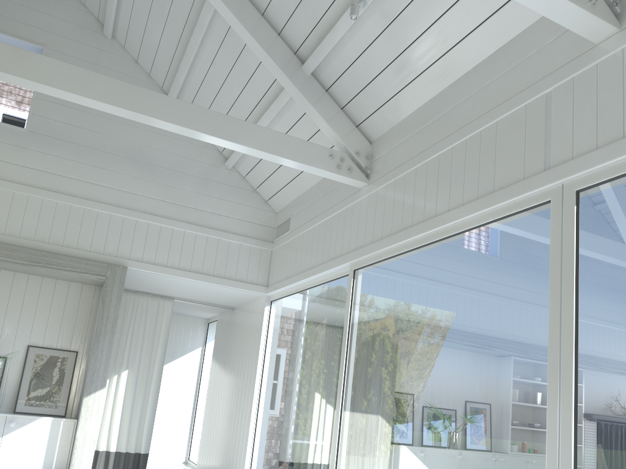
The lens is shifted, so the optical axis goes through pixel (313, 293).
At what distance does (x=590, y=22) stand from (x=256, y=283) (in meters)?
4.61

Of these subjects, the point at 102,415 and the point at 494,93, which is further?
the point at 102,415

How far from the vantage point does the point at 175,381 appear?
29.5ft

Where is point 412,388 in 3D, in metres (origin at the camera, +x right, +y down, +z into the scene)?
(0.67, 0.63, 3.61)

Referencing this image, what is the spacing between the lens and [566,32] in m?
2.89

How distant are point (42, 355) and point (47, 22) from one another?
3645mm

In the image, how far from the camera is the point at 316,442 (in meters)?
4.82

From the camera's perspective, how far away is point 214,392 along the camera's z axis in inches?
311

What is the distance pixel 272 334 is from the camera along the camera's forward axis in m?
6.35

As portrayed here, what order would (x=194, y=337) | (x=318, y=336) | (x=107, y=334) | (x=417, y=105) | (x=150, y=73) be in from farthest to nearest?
(x=194, y=337)
(x=150, y=73)
(x=107, y=334)
(x=318, y=336)
(x=417, y=105)

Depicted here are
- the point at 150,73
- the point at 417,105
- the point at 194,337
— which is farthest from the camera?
the point at 194,337

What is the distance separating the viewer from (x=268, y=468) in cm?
572

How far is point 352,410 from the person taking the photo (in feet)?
14.0

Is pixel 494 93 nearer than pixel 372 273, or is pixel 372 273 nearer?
pixel 494 93

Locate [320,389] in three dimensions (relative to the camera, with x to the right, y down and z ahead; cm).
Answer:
(6, 89, 495)

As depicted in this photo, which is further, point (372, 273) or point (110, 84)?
point (372, 273)

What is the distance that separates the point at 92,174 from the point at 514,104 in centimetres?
452

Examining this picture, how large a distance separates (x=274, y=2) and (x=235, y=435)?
15.7 ft

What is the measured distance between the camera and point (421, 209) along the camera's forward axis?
3846 mm

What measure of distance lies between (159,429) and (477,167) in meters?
7.12

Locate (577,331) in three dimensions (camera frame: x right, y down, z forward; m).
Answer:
(1.24, 0.18, 2.52)

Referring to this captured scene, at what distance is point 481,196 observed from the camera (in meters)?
3.28

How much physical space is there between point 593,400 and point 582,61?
5.57 ft
